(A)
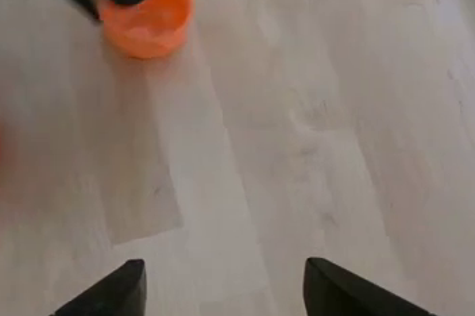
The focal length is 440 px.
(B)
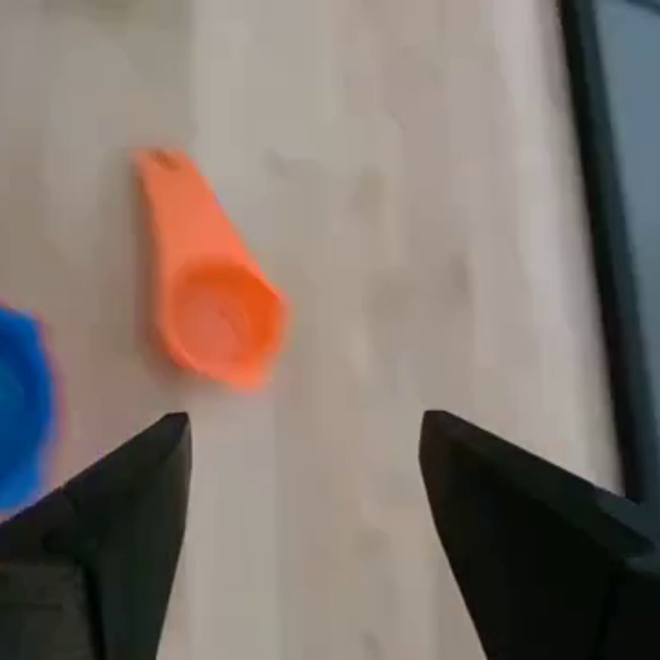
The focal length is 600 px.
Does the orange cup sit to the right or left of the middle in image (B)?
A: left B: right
A: left
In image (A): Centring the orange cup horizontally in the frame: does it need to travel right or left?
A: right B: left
A: right
